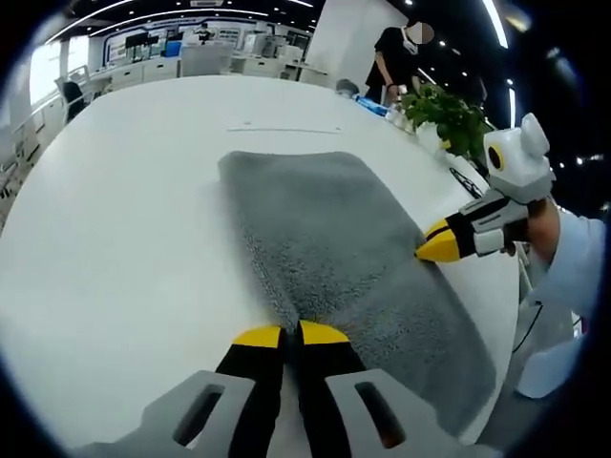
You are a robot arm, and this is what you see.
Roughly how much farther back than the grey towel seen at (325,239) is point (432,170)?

12.4 inches

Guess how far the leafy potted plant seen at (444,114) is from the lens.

19.7 inches

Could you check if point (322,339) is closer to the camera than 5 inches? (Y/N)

Y

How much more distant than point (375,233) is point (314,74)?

102.6 inches

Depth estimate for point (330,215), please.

6.9 inches

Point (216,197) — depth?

7.3 inches

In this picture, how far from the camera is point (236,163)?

7.2 inches

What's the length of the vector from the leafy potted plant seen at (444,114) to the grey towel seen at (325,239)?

29.7 inches

